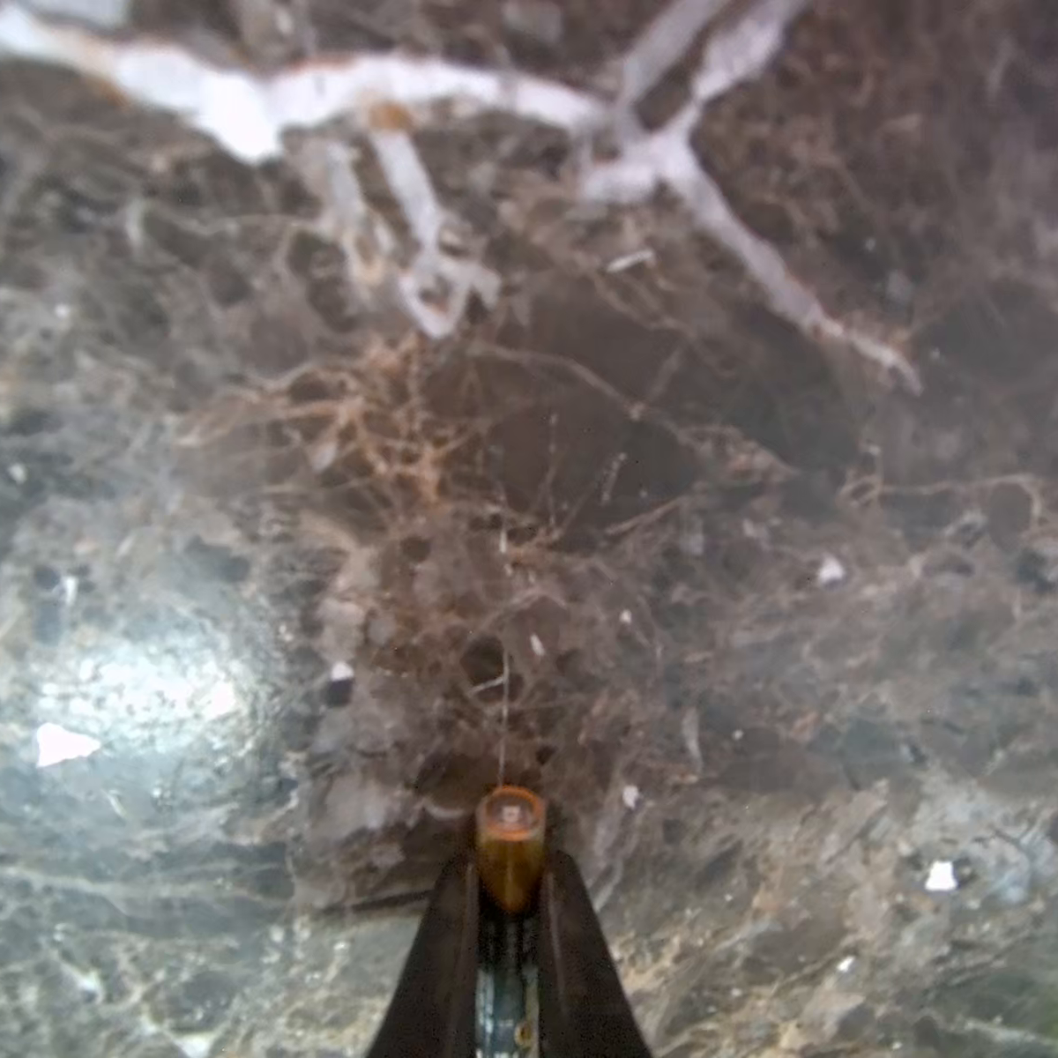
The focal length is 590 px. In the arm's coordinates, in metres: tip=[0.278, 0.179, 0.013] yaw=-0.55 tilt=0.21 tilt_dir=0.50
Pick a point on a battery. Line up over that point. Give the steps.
Battery: at (510, 830)
Going straight down, the gripper lands at: (496, 887)
Error right in the picture: about 0.002 m
Error up in the picture: about 0.013 m
Picture right, in the arm's axes = (cos(yaw), sin(yaw)) = (cos(-0.55), sin(-0.55)) = (0.853, -0.523)
Picture up, in the arm's axes = (-sin(yaw), cos(yaw)) = (0.523, 0.853)
Move = error right * picture right + error up * picture up = 0.002 * (0.853, -0.523) + 0.013 * (0.523, 0.853) = (0.009, 0.010) m
Target = tip + move = (0.278, 0.179) + (0.009, 0.010) = (0.287, 0.189) m
Distance to move = sqrt(0.009^2 + 0.010^2) = 0.013 m
Lined up before the move (within 0.02 m)? 0.013 < 0.02, so yes
